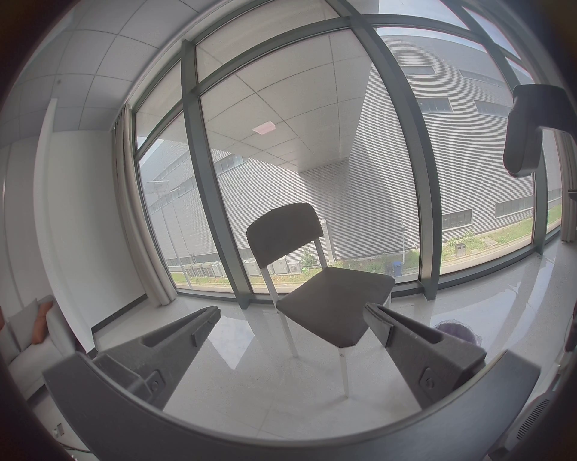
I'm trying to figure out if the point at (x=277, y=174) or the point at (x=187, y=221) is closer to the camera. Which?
The point at (x=277, y=174).
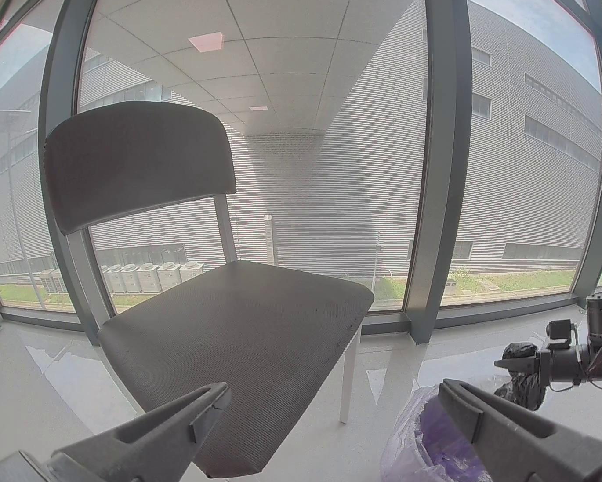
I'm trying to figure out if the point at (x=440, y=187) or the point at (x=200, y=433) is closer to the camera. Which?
The point at (x=200, y=433).
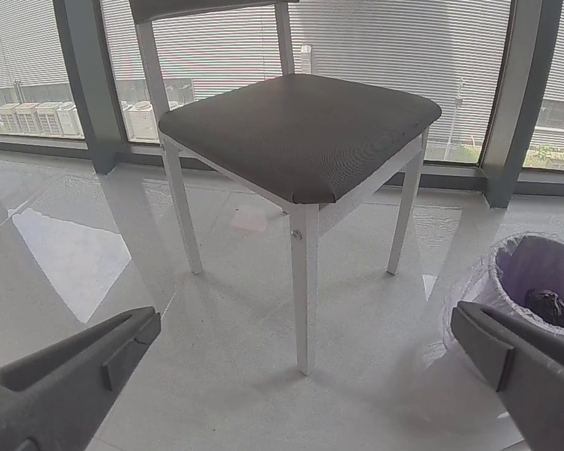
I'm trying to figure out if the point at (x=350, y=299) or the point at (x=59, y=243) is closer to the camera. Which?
The point at (x=350, y=299).
